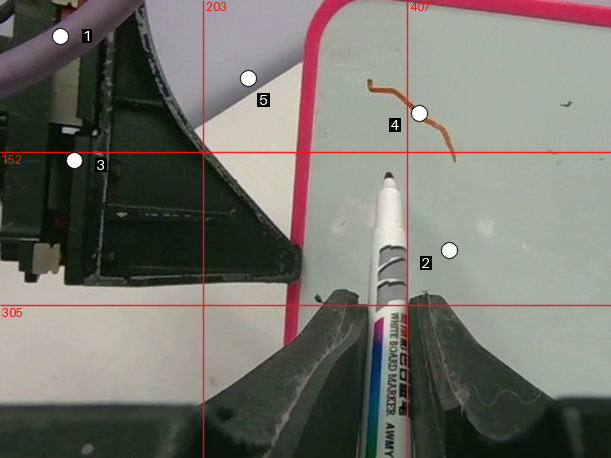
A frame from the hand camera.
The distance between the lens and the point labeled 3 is 19.9 cm.
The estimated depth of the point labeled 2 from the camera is 22.3 cm.
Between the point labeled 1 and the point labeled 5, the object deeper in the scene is the point labeled 5.
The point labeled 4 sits 21.6 cm from the camera.
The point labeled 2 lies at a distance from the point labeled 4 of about 5.4 cm.
